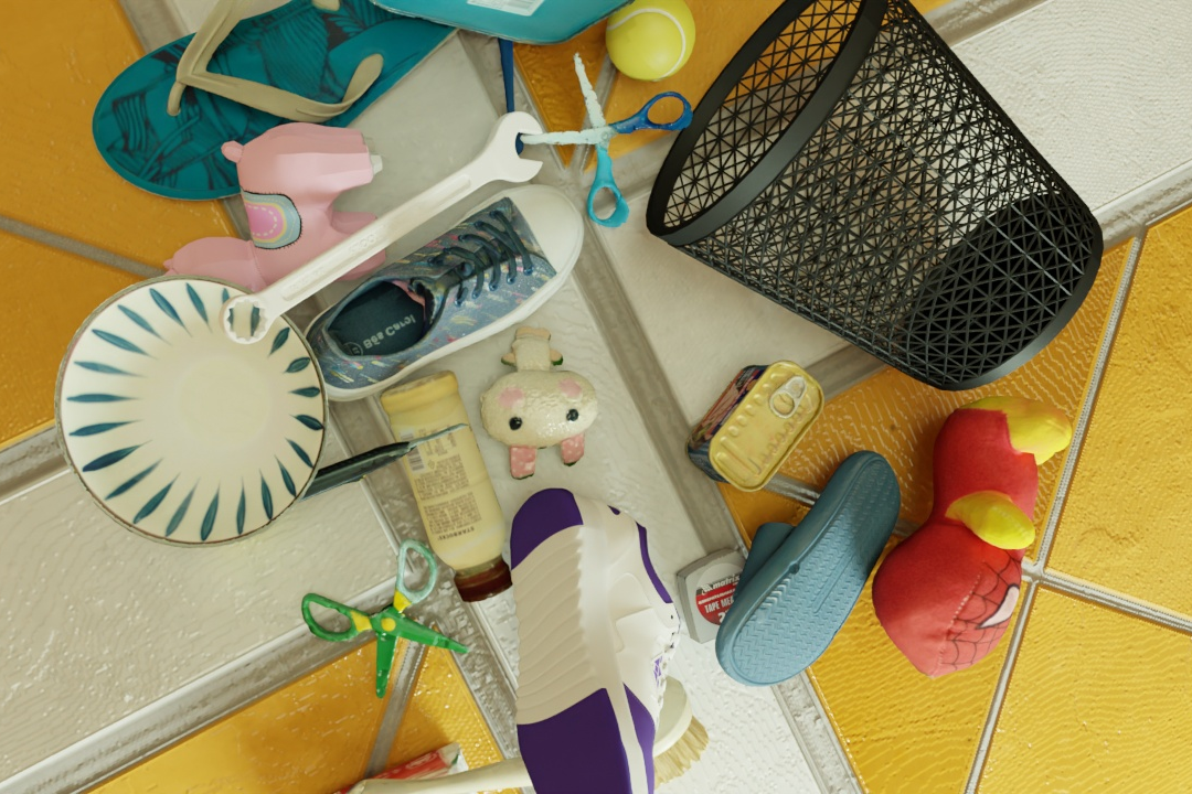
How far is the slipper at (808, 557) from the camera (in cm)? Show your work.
Opposite edges: (866, 451), (745, 685)
Real span across the line of sight ≈ 20.0 cm
Span in pixels = √((866 − 745)² + (685 − 451)²) = 263 px
Focal length ≈ 1010 px
Distance from the camera = focal length × real span / span in pixels = 1010 × 20.0 / 263 = 76.8 cm
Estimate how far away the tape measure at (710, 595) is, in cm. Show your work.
Opposite edges: (727, 548), (697, 642)
Real span across the line of sight ≈ 7.5 cm
Span in pixels = √((727 − 697)² + (642 − 548)²) = 99 px
Distance from the camera = focal length × real span / span in pixels = 1010 × 7.5 / 99 = 76.5 cm
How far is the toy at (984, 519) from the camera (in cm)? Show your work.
Opposite edges: (1038, 401), (918, 670)
Real span across the line of sight ≈ 22.1 cm
Span in pixels = √((1038 − 918)² + (670 − 401)²) = 295 px
Distance from the camera = focal length × real span / span in pixels = 1010 × 22.1 / 295 = 75.7 cm
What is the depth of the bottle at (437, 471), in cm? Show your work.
Opposite edges: (415, 379), (488, 598)
Real span across the line of sight ≈ 16.5 cm
Span in pixels = √((488 − 415)² + (598 − 379)²) = 231 px
Distance from the camera = focal length × real span / span in pixels = 1010 × 16.5 / 231 = 72.1 cm
